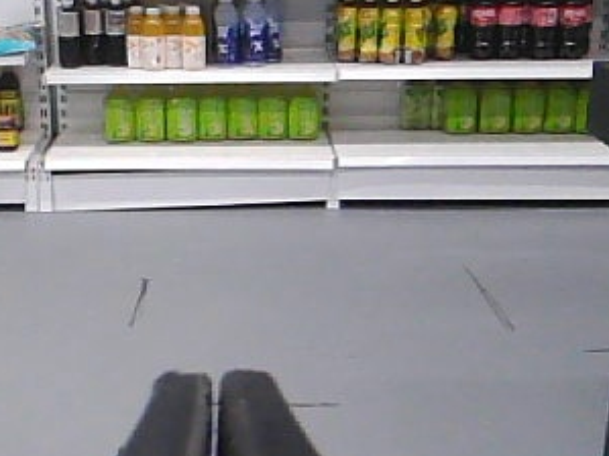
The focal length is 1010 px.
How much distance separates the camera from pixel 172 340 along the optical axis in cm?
224.5

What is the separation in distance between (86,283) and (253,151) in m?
0.827

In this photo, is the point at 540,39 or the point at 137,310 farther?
the point at 540,39

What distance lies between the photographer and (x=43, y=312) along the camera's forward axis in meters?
2.358

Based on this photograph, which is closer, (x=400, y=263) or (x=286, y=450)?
(x=286, y=450)

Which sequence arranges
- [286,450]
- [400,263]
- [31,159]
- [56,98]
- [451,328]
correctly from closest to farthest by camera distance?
[286,450] < [451,328] < [400,263] < [31,159] < [56,98]

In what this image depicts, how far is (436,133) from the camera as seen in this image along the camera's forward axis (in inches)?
132.39

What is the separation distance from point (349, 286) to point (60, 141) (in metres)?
1.201

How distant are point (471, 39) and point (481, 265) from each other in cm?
82.4

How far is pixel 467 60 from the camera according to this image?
318.0 cm

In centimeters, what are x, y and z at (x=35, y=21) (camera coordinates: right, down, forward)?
(-88.3, -68.0, 323.2)

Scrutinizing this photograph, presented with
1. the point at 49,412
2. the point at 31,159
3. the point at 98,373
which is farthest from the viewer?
the point at 31,159

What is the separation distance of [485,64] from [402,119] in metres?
0.374

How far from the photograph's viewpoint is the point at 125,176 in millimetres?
3018

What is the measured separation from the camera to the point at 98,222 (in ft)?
9.654

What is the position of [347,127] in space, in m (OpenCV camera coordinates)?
(0.142, -0.342, 3.426)

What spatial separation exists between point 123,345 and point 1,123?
1.188 m

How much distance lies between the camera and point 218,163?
3.046m

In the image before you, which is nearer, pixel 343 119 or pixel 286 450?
pixel 286 450

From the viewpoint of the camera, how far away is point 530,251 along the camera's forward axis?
9.250ft

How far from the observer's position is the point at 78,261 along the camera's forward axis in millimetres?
2657

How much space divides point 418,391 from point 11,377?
0.835 m

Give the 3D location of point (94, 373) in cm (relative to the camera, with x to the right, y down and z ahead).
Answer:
(-44.0, 30.6, 209.3)
